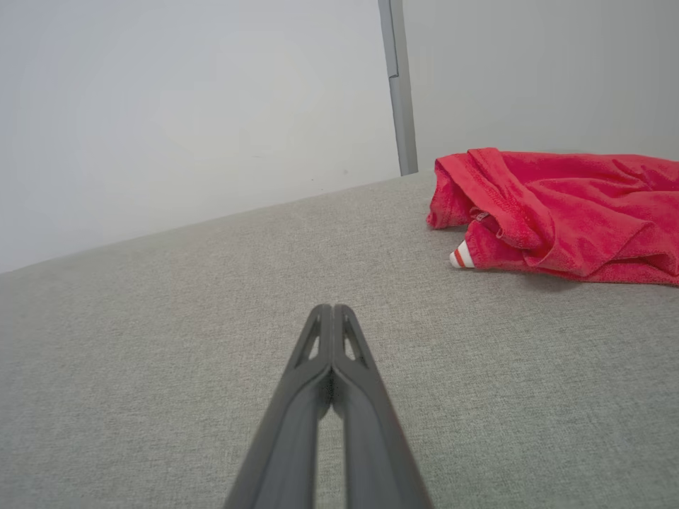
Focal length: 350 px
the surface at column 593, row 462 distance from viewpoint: 0.151 meters
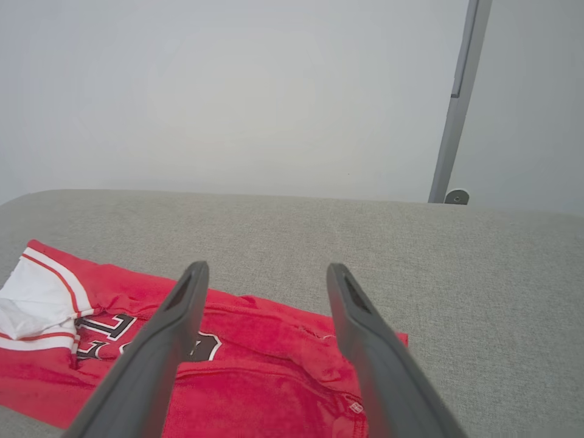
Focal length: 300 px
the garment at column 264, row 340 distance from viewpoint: 0.240 meters
